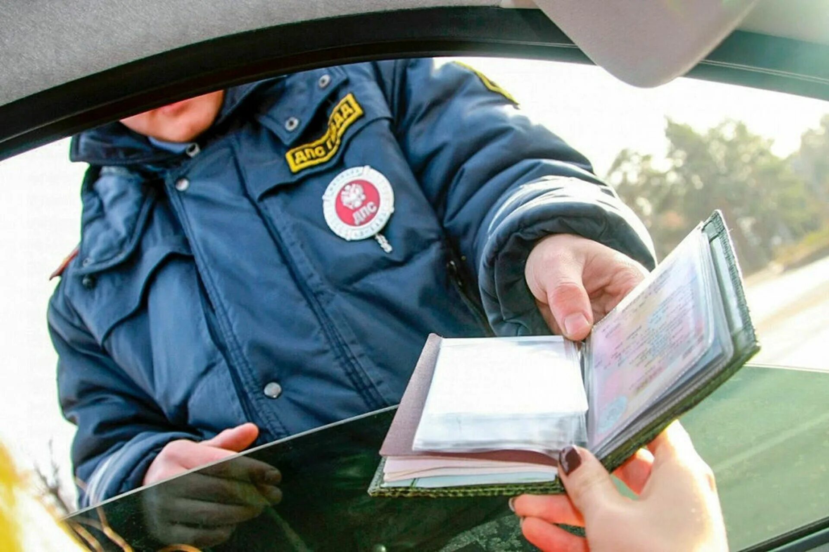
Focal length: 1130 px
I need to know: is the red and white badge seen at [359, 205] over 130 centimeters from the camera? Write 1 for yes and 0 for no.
0
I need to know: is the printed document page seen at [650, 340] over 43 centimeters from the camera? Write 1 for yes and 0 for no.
1
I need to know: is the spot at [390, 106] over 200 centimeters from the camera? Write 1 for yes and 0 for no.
0
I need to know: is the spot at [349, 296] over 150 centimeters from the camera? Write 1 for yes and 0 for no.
0
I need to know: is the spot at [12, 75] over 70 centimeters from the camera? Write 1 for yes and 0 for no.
0
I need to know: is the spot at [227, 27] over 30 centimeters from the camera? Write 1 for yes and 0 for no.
1
